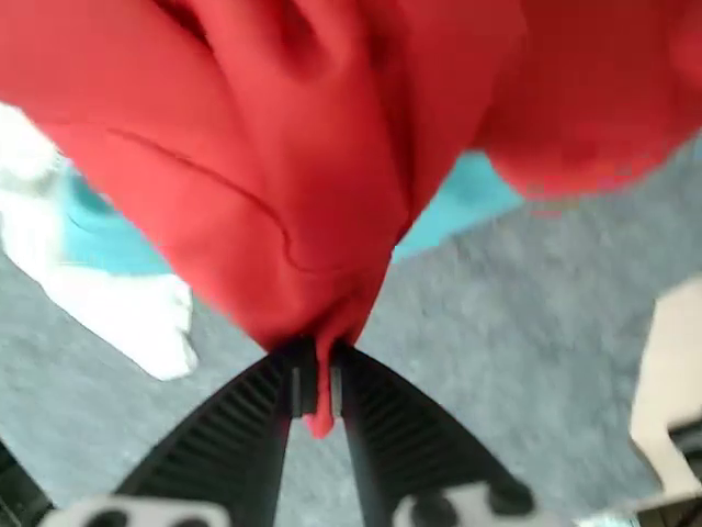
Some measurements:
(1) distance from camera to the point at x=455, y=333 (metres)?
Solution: Looks like 0.226 metres.
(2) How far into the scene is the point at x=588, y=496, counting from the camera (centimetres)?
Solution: I'd say 23.4 centimetres.
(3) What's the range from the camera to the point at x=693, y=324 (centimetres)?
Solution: Maybe 19.4 centimetres.
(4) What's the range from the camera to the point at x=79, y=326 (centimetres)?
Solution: 30.1 centimetres or so.
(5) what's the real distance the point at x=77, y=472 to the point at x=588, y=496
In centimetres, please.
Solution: 33.1 centimetres
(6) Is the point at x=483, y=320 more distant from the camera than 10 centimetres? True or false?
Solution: true
